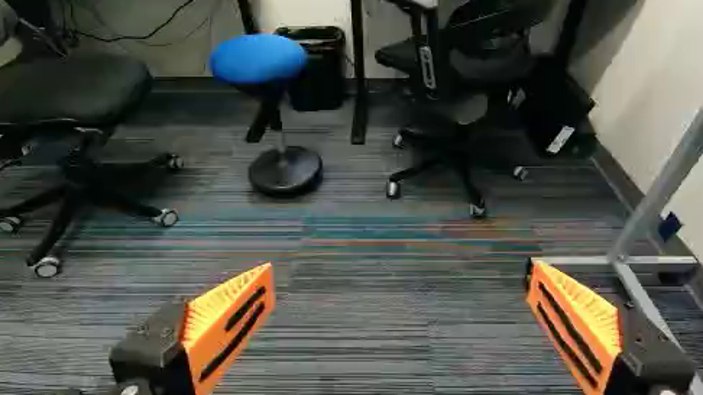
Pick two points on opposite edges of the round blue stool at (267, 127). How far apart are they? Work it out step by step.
True size ≈ 59.3 cm
Endpoints: (254, 35), (278, 195)
Size in pixels = √((278 - 254)² + (195 - 35)²) = 162 px
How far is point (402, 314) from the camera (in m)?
1.068
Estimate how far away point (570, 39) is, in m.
1.822
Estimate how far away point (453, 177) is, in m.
1.582
